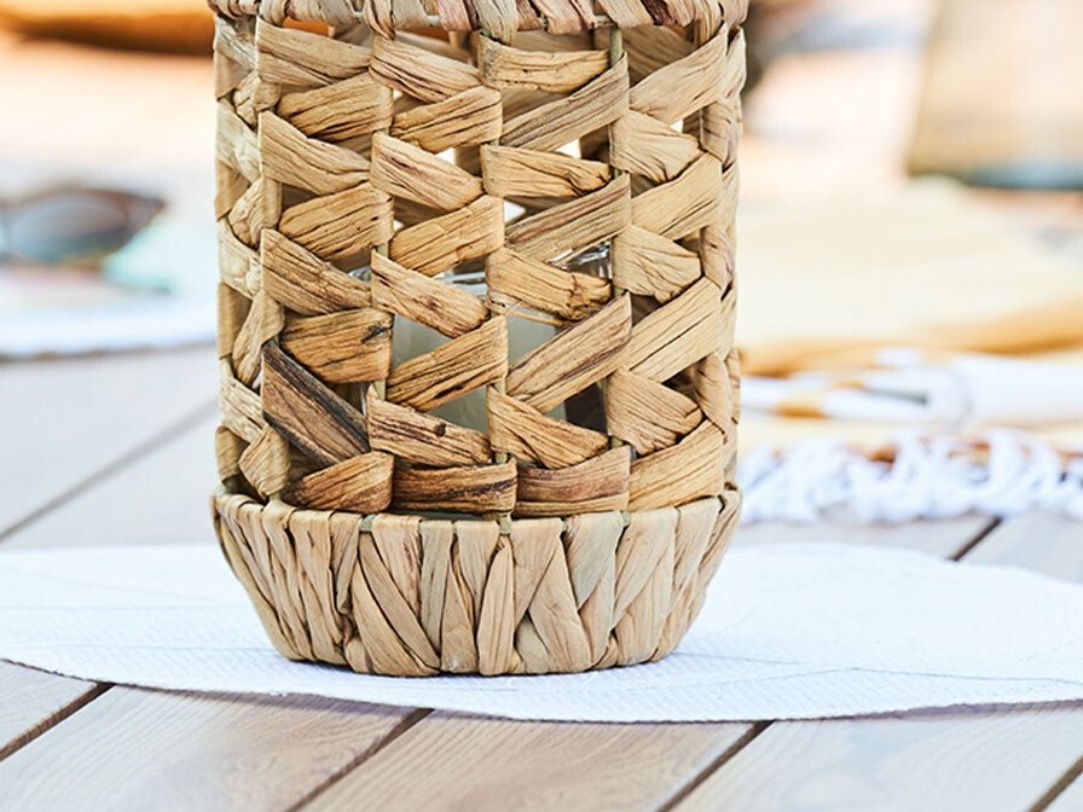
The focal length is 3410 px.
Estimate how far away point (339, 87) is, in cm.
93.9
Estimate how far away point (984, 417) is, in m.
1.145
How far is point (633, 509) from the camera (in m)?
0.958
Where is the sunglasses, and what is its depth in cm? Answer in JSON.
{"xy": [3, 225], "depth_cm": 129.0}
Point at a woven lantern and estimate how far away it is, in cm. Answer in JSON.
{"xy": [471, 228], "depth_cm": 93.8}
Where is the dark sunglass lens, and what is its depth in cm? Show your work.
Position in the image: (75, 225)
Opposite edges: (5, 235), (160, 210)
Size in pixels = √((160 − 5)² + (235 − 210)²) = 157 px
Physical size ≈ 5.9 cm
Distance from the camera = focal length × physical size ÷ size in pixels = 3410 × 5.9 ÷ 157 = 128.1 cm
